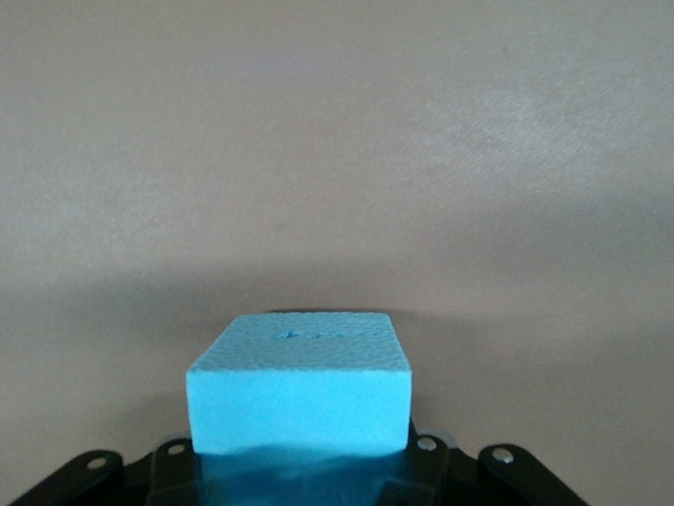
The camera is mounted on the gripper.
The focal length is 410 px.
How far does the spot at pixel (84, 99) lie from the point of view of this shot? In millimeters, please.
Around 168 millimeters
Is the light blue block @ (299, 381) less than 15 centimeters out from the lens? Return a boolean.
True
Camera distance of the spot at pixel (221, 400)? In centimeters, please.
Around 10.4 centimeters
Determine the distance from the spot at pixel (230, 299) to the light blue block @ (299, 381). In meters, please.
Around 0.079 meters
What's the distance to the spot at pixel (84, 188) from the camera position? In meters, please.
Around 0.171 meters
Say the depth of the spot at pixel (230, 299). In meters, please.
Around 0.171 meters
